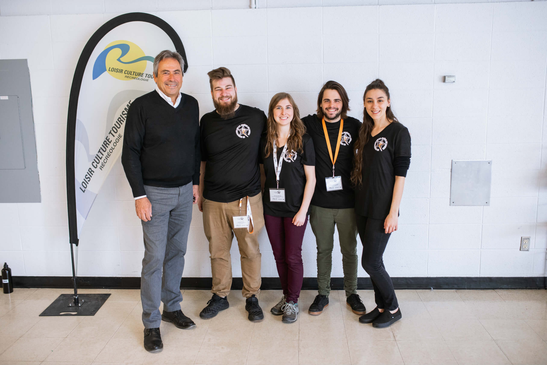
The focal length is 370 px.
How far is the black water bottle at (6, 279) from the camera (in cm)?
331.6
